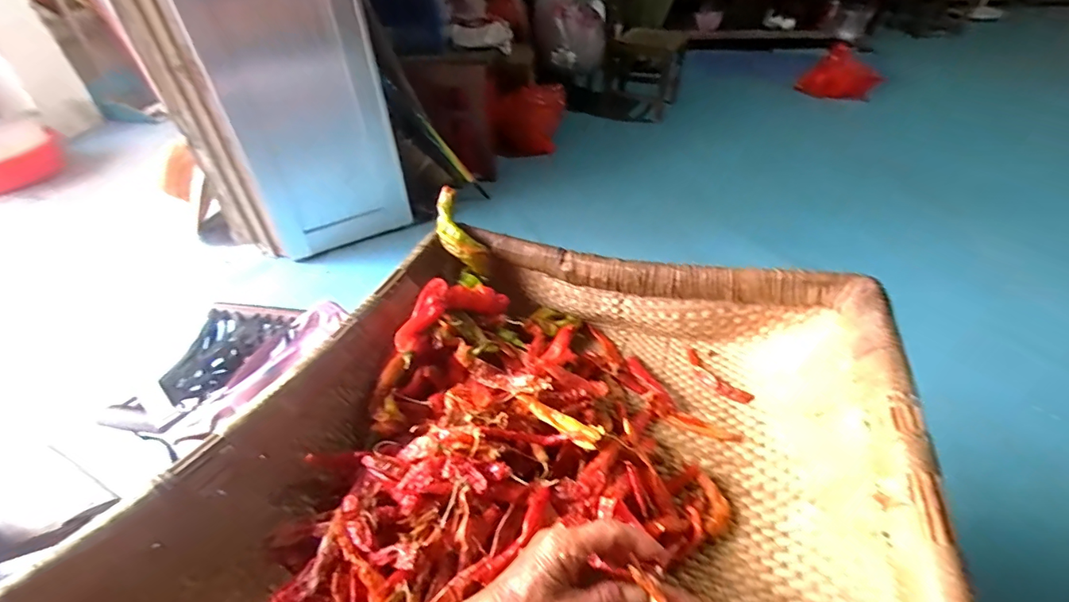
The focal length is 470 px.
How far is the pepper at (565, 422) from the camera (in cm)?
46.9
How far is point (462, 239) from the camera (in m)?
0.64
